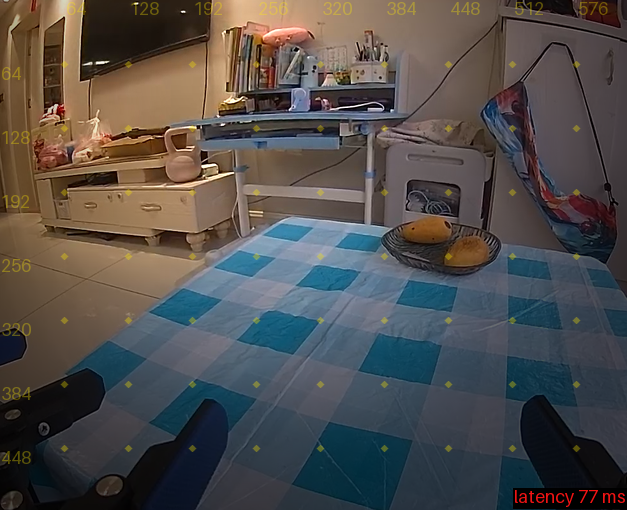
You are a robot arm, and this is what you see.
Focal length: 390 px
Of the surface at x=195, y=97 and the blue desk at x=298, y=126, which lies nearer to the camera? The blue desk at x=298, y=126.
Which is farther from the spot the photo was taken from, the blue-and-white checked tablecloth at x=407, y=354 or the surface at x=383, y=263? The surface at x=383, y=263.
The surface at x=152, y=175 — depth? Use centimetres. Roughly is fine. Approx. 180 centimeters.
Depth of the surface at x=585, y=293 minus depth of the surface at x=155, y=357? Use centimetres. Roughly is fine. Approx. 7 centimeters.
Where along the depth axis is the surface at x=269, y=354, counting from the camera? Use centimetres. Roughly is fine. Approx. 31 centimeters.
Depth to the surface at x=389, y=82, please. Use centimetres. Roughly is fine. Approx. 143 centimeters.
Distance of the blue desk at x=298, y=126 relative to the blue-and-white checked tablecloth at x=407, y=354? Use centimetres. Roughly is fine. Approx. 109 centimeters.
